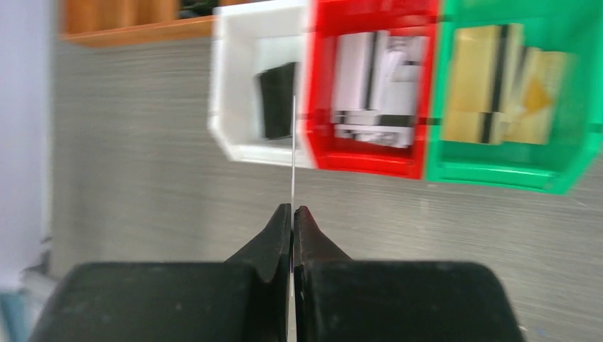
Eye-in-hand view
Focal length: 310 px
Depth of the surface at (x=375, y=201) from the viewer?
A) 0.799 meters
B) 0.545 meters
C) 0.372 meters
C) 0.372 meters
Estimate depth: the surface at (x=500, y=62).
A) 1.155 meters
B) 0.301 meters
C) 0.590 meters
B) 0.301 meters
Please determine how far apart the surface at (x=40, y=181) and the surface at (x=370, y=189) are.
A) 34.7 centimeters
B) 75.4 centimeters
B) 75.4 centimeters
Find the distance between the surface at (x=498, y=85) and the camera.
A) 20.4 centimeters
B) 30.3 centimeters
B) 30.3 centimeters
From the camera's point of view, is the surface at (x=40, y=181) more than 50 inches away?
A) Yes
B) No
B) No
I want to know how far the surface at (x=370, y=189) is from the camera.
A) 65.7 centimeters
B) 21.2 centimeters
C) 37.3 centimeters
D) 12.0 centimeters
C) 37.3 centimeters
